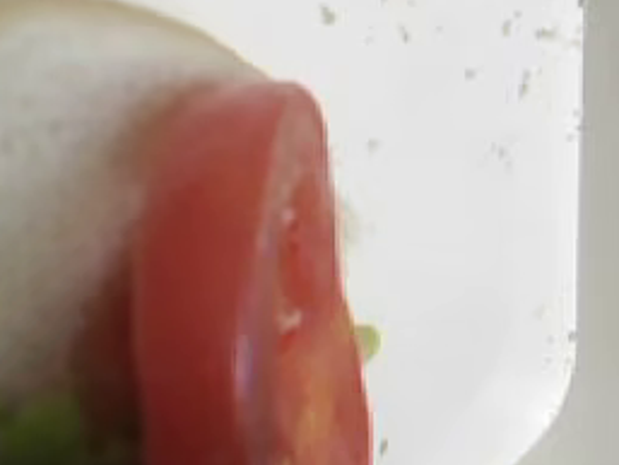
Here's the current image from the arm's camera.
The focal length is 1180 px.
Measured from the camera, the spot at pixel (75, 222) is 5.3 inches away.
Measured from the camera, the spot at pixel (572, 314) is 11.0 inches away.
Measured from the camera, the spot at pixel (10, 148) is 5.0 inches away.
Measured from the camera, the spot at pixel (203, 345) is 4.4 inches away.
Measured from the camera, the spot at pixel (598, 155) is 10.0 inches away.
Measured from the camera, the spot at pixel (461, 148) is 8.6 inches away.
